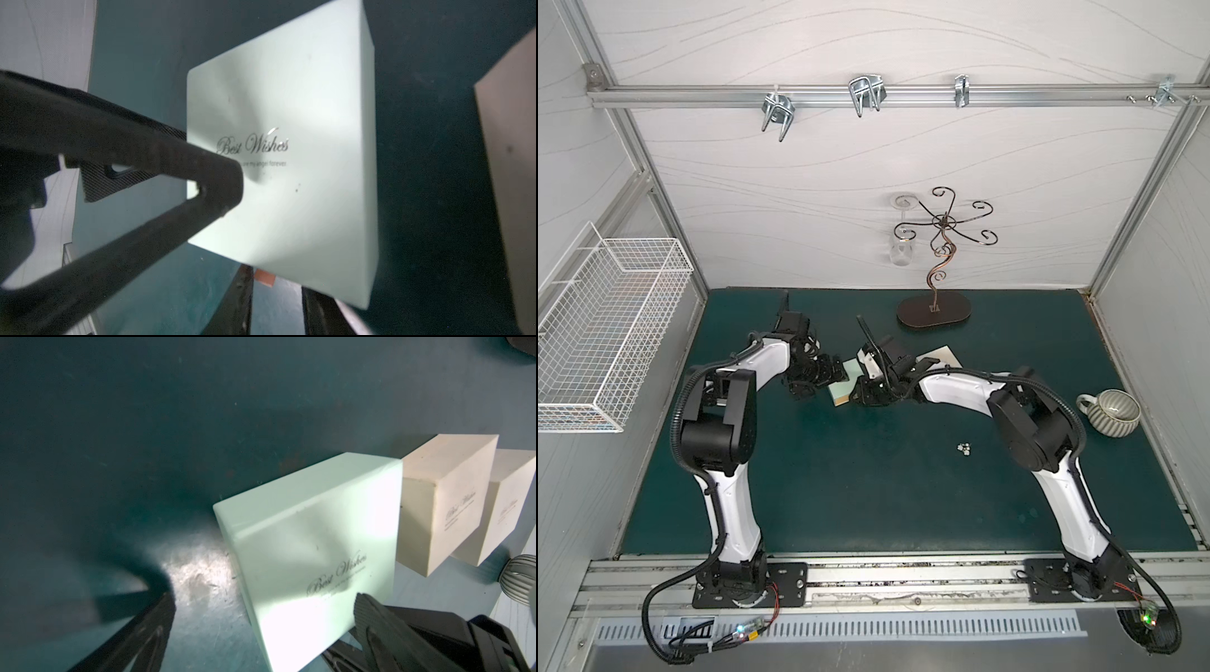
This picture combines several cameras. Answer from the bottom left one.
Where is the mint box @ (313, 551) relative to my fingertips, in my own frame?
20mm right / 33mm up / 0mm forward.
